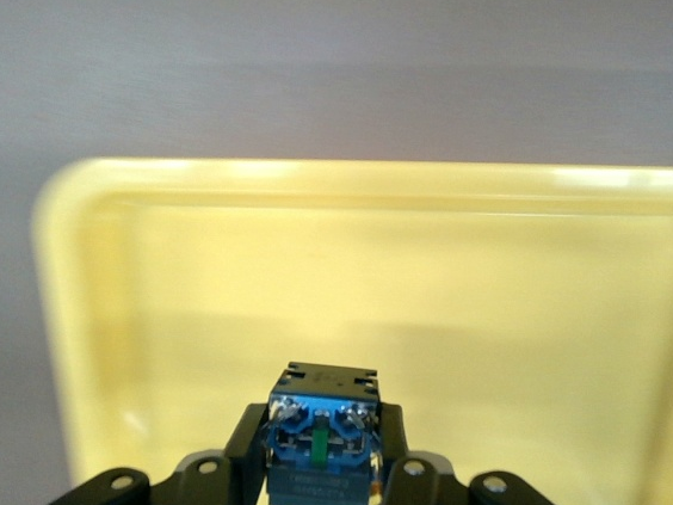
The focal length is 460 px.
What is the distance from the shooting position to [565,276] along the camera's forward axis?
0.745 feet

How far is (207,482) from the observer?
0.111m

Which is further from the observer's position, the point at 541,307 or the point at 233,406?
the point at 233,406

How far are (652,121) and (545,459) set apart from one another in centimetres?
18.5

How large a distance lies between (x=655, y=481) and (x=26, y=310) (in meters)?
0.361

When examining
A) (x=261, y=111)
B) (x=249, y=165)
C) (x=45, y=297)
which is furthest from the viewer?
(x=45, y=297)

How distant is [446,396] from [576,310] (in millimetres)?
81

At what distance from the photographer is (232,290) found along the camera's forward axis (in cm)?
23.8

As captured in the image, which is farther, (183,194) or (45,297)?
(45,297)

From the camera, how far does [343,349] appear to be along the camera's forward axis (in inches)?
9.52

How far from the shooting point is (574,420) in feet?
0.806

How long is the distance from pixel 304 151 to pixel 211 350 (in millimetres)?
115

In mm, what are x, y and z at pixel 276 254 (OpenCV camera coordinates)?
(-30, 1, 232)

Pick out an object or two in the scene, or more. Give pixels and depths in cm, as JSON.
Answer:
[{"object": "blue relay", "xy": [319, 442], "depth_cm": 13.2}, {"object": "yellow tray", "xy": [474, 284], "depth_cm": 23.0}]

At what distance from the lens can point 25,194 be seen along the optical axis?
23.4 cm

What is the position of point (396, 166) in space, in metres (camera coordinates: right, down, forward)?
(0.026, -0.036, 0.195)

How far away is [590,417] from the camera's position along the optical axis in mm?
245

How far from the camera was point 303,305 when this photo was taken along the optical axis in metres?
0.237
